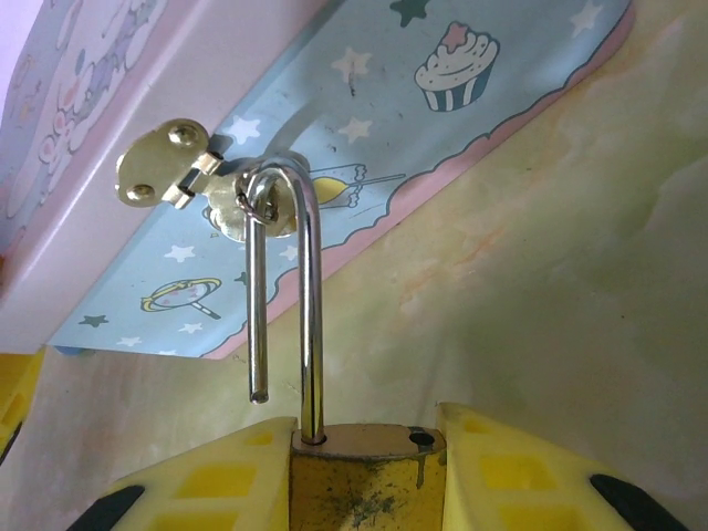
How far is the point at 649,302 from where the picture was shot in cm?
8.0

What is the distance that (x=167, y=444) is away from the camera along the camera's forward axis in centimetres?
17.5

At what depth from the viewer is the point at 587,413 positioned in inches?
3.26

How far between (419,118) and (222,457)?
3.08 inches

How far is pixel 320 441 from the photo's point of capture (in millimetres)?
79

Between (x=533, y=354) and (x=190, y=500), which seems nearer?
(x=190, y=500)

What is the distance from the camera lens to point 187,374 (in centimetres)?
17.8

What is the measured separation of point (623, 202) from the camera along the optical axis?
0.087m

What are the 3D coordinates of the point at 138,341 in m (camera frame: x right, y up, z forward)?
(-0.070, -0.024, 0.137)

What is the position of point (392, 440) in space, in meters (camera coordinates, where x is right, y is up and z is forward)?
(0.006, -0.032, 0.078)

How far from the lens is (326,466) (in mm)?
71

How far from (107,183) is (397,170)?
64 millimetres

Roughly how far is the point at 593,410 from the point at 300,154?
7.9cm

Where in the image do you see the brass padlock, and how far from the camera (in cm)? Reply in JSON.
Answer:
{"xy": [361, 486], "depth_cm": 7.1}

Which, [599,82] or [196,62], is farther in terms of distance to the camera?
[599,82]

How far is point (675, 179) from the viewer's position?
82mm

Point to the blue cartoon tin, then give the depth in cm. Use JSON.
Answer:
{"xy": [365, 100], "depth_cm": 8.7}

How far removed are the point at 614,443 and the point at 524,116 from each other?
0.241 feet

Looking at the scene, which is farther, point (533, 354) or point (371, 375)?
point (371, 375)
